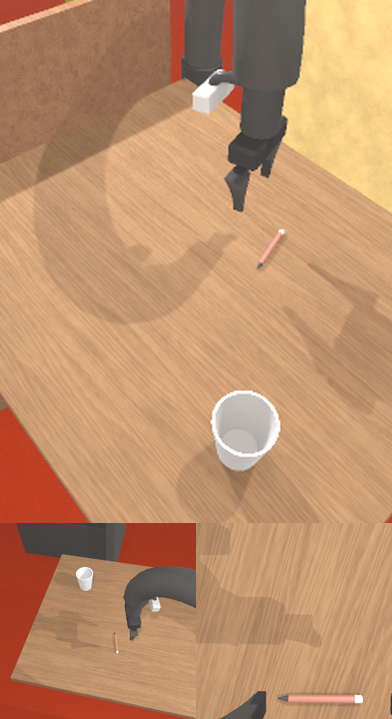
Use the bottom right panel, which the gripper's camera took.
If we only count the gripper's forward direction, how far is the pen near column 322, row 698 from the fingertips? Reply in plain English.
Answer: The gripper's remaining advance to be level with the pen near column 322, row 698 is 9.4 centimeters.
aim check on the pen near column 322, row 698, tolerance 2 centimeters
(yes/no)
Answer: no
